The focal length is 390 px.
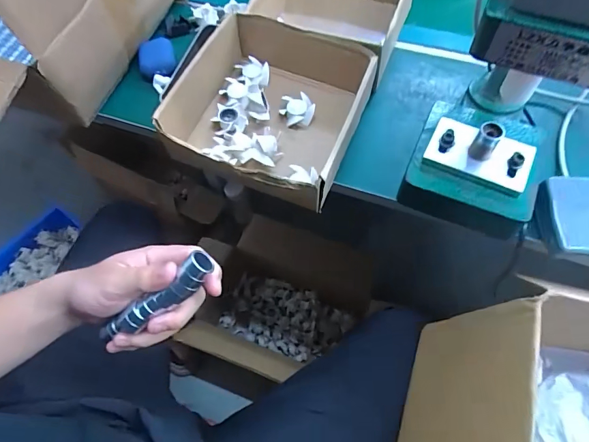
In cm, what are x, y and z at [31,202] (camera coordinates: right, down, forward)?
(-91.4, -6.5, 135.5)

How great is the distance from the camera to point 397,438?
0.48 meters

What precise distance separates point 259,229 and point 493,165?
0.71 metres

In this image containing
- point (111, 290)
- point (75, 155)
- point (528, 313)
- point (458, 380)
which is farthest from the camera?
point (75, 155)

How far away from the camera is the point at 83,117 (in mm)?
498

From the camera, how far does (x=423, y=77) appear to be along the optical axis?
0.55 m

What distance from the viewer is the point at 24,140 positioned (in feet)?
4.63

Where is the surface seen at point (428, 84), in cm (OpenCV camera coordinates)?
(18.4, -18.7, 53.6)

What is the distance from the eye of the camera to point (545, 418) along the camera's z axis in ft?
1.52

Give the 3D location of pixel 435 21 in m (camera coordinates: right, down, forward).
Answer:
(0.269, -0.381, 0.745)

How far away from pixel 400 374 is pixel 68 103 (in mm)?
530

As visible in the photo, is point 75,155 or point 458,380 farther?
point 75,155

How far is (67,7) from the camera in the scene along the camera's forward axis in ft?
1.55

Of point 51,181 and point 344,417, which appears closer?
point 344,417

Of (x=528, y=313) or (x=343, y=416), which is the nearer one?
(x=528, y=313)

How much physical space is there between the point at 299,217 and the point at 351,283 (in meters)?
0.22

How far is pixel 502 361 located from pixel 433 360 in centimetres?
7.7

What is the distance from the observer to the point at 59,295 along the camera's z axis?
34.5 cm

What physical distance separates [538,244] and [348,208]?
0.56 m

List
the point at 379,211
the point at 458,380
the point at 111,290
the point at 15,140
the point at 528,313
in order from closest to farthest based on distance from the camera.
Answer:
1. the point at 111,290
2. the point at 528,313
3. the point at 458,380
4. the point at 379,211
5. the point at 15,140

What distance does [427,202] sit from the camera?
0.42 metres

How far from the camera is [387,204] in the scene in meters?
0.45

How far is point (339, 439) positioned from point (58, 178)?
137.1 centimetres
